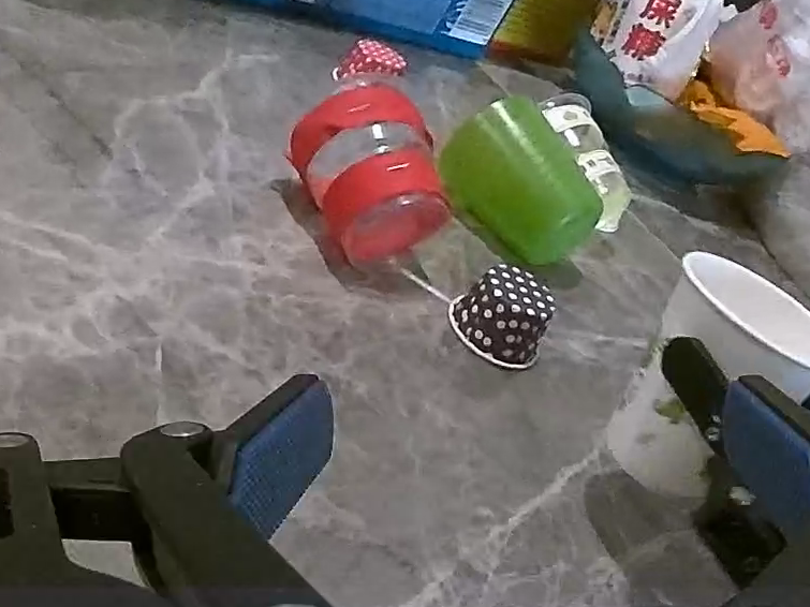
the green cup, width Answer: roughly 6.8 centimeters
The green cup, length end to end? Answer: roughly 9.6 centimeters
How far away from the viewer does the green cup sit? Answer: roughly 45.2 centimeters
